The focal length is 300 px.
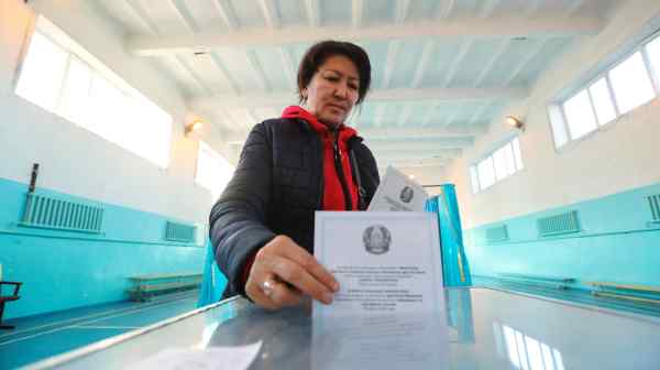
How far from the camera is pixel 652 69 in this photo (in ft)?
9.53

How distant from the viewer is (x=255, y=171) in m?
0.73

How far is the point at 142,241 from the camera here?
3.68m

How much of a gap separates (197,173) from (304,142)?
4975 mm

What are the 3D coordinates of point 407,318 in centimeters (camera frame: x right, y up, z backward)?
(11, -19, -42)

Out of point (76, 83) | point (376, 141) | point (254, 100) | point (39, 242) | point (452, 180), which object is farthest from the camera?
point (452, 180)

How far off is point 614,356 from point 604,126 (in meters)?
4.35

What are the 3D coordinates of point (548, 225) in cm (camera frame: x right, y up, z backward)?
(316, -58, -429)

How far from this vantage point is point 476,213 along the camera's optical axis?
273 inches

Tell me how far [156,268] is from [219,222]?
4.11 m

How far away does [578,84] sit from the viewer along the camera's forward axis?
3814 millimetres

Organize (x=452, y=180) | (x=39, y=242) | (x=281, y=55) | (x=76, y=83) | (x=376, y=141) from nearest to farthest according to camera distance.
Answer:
(x=39, y=242) < (x=76, y=83) < (x=281, y=55) < (x=376, y=141) < (x=452, y=180)

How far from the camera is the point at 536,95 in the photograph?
453 centimetres

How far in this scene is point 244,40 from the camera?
10.8 feet

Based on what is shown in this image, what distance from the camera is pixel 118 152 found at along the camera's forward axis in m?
3.40

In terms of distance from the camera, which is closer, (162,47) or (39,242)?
(39,242)

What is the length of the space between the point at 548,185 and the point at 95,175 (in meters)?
5.82

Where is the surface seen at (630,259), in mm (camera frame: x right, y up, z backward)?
(3101, -765, -3055)

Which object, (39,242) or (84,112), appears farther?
(84,112)

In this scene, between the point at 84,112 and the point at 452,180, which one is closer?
the point at 84,112

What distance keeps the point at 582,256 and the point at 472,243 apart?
3397 millimetres

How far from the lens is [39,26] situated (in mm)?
2656

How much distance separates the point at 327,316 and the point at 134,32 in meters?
4.29
